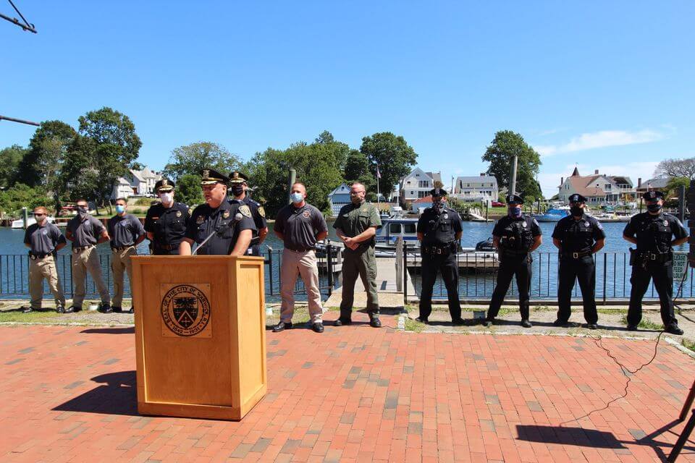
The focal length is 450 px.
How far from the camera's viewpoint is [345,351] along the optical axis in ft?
17.1

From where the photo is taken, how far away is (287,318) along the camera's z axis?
6.31 metres

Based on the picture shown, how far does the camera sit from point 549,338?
5781mm

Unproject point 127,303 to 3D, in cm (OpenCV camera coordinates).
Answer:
(-449, 147, 914)

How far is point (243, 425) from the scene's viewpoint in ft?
11.3

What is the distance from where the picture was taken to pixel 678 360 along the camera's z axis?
193 inches

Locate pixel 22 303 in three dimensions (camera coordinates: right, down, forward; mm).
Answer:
(-7182, 1590, 9875)

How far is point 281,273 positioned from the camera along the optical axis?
6422mm

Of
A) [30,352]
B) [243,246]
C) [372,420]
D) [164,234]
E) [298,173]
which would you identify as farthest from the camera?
[298,173]

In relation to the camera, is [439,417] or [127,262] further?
[127,262]

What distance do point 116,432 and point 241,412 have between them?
0.92m

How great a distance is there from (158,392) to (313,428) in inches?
51.2

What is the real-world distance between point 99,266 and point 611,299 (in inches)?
383

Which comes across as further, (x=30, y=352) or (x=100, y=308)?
(x=100, y=308)

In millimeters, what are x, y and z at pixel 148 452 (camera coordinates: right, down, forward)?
(-1367, 1522, 3078)

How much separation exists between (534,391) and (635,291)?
3.24 m

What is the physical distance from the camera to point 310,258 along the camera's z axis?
617 cm

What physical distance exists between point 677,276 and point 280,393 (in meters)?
7.46

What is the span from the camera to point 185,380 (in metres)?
3.55

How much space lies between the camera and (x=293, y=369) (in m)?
4.67

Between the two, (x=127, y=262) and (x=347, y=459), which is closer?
(x=347, y=459)

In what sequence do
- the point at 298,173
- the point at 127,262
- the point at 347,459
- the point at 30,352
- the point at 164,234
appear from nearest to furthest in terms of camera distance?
the point at 347,459 < the point at 30,352 < the point at 164,234 < the point at 127,262 < the point at 298,173

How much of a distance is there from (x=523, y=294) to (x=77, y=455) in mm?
5674
